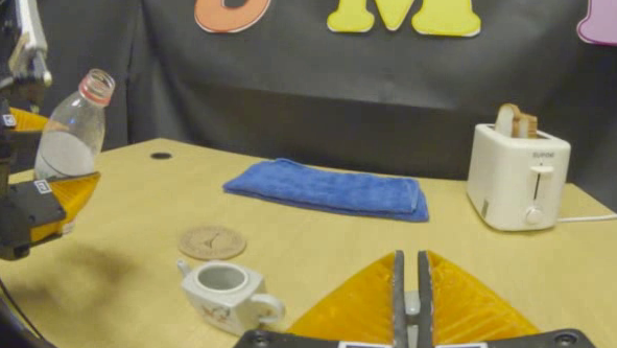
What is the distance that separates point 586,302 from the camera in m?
0.257

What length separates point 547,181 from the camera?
1.328ft

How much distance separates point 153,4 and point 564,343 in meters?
1.262

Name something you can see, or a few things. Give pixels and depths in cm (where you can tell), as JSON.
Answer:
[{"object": "toaster", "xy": [517, 179], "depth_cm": 42.6}, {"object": "teapot", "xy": [226, 292], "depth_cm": 25.9}, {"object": "bottle", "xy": [69, 132]}, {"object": "coaster", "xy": [213, 241], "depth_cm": 45.9}]

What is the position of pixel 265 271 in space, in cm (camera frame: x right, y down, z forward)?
(-6.0, 13.8, 40.7)

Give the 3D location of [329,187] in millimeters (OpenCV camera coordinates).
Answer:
(39, 29, 647)

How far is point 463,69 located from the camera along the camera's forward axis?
0.606 metres

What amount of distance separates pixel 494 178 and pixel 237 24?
77.1 centimetres

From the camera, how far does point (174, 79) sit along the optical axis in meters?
0.961

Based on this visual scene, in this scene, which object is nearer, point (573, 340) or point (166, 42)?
point (573, 340)

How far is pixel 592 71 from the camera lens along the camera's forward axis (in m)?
0.461

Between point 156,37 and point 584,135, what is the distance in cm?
126.6

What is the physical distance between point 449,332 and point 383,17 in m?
0.743

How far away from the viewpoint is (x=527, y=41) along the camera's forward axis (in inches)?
20.19

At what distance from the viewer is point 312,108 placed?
0.779m

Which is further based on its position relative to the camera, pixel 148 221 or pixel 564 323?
pixel 148 221

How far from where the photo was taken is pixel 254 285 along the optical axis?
0.276 metres

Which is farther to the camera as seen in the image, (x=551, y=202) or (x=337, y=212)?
(x=337, y=212)
